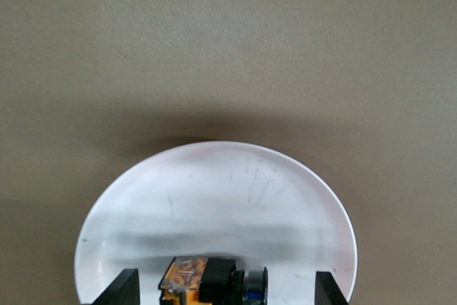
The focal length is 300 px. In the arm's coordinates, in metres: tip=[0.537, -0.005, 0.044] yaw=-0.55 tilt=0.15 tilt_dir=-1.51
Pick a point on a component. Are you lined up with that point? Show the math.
Component: at (200, 287)
Going straight down, the gripper lands at: (227, 237)
Offset right in the image ~ -0.018 m
Offset up in the image ~ -0.017 m
Image right, in the arm's axes = (cos(yaw), sin(yaw)) = (cos(-0.55), sin(-0.55)) = (0.853, -0.523)
Image up, in the arm's axes = (-sin(yaw), cos(yaw)) = (0.523, 0.853)
Move = offset right * image right + offset up * image up = -0.018 * (0.853, -0.523) + (-0.017) * (0.523, 0.853) = (-0.024, -0.005) m
Goal = tip + move = (0.537, -0.005) + (-0.024, -0.005) = (0.513, -0.010) m
Length of the move = sqrt((-0.024)**2 + (-0.005)**2) = 0.025 m
Lined up (within 0.02 m)? 0.025 >= 0.02, so no
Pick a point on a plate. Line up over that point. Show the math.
Plate: at (243, 202)
Going straight down, the gripper lands at: (227, 237)
Offset right in the image ~ 0.012 m
Offset up in the image ~ 0.026 m
Image right, in the arm's axes = (cos(yaw), sin(yaw)) = (cos(-0.55), sin(-0.55)) = (0.853, -0.523)
Image up, in the arm's axes = (-sin(yaw), cos(yaw)) = (0.523, 0.853)
Move = offset right * image right + offset up * image up = 0.012 * (0.853, -0.523) + 0.026 * (0.523, 0.853) = (0.024, 0.016) m
Goal = tip + move = (0.537, -0.005) + (0.024, 0.016) = (0.561, 0.011) m
Length of the move = sqrt(0.024**2 + 0.016**2) = 0.029 m
Lined up already (within 0.02 m)? 0.029 >= 0.02, so no
